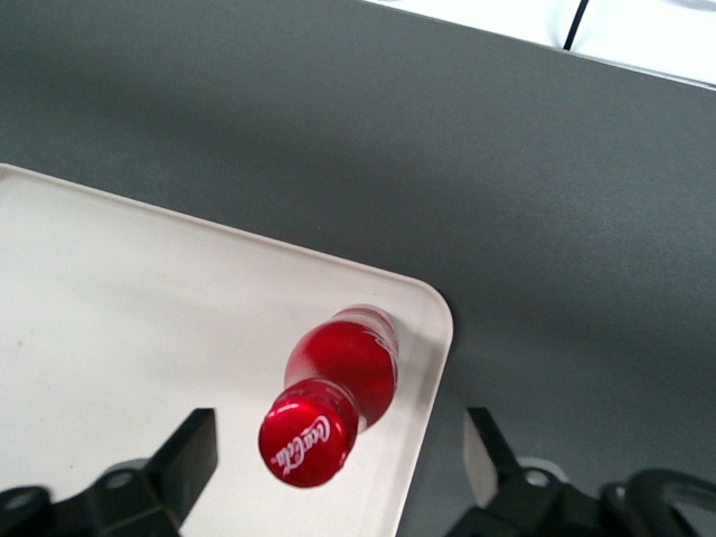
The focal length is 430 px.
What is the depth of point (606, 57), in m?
0.320
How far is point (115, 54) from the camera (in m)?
0.323
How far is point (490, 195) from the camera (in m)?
0.305
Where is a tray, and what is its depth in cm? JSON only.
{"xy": [145, 313], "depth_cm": 31.6}
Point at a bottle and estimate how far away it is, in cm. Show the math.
Pixel: (341, 368)
Edges: (284, 376), (381, 415)
Size in pixels = √((381 - 284)² + (415 - 376)²) = 105 px
Real size ≈ 4.7 cm
Distance from the camera = focal length · real size / size in pixels = 430 · 4.7 / 105 = 19.2 cm
